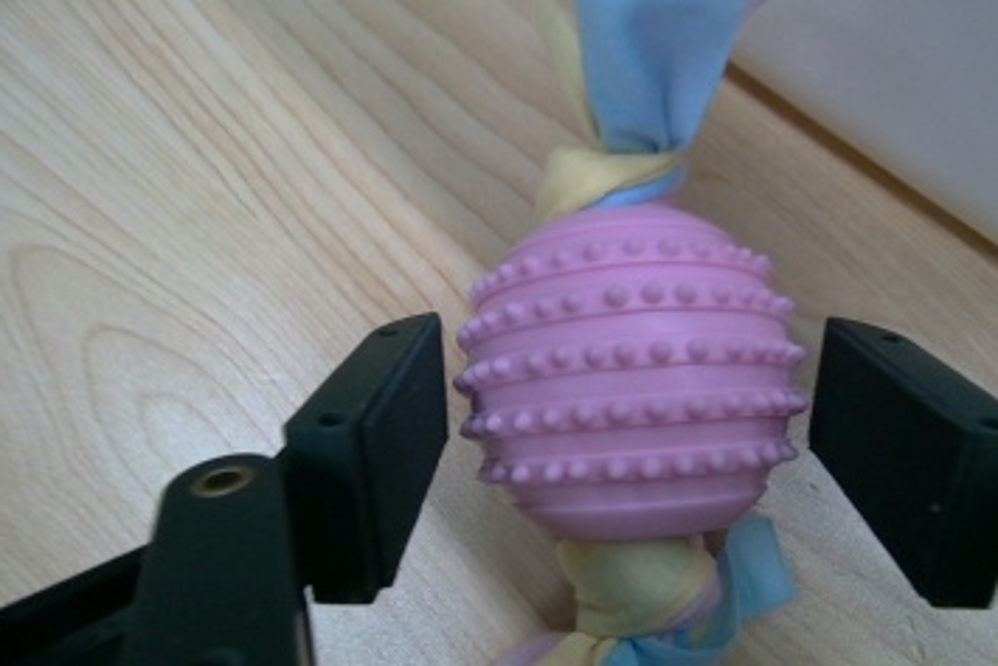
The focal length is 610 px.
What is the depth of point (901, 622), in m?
0.120
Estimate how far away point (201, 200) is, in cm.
14.7
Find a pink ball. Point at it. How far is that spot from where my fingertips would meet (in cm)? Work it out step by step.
Where the fingertips would meet: pixel (629, 372), depth ≈ 11.2 cm
Pink ball: pixel (628, 347), depth ≈ 7.2 cm
Forward = object depth − fingertip depth = 7.2 − 11.2 = -4.0 cm
Right of the fingertips ≈ -0.3 cm
Down from the fingertips ≈ -0.5 cm
Total distance = √(forward² + right² + down²) = √((-4.0)² + (-0.3)² + (-0.5)²) = 4.0 cm
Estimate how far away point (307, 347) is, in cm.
13.7
